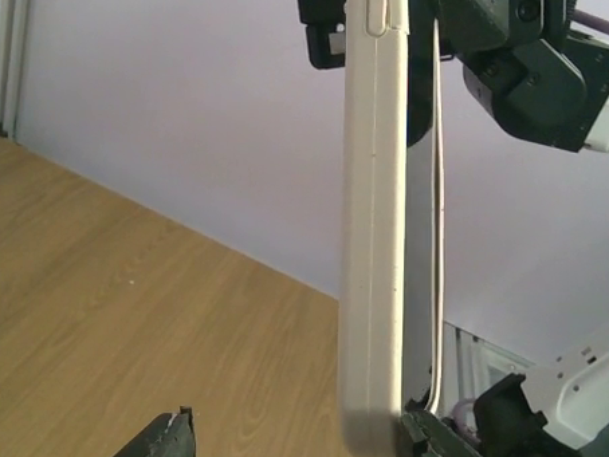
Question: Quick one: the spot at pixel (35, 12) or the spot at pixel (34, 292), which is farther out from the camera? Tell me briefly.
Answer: The spot at pixel (35, 12) sits farther back.

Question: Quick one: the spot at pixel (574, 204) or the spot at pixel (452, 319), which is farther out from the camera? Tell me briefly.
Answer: The spot at pixel (452, 319) sits farther back.

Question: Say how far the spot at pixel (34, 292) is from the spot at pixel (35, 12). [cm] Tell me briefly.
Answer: Straight line: 43.0cm.

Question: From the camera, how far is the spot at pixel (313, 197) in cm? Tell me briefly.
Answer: Approximately 76.5cm.

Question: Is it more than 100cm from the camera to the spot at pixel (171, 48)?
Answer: No.

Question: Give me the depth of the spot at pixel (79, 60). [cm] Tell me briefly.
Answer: It's roughly 75.3cm from the lens.

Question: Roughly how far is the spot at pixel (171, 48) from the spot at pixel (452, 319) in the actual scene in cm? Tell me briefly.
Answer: That's roughly 56.7cm.

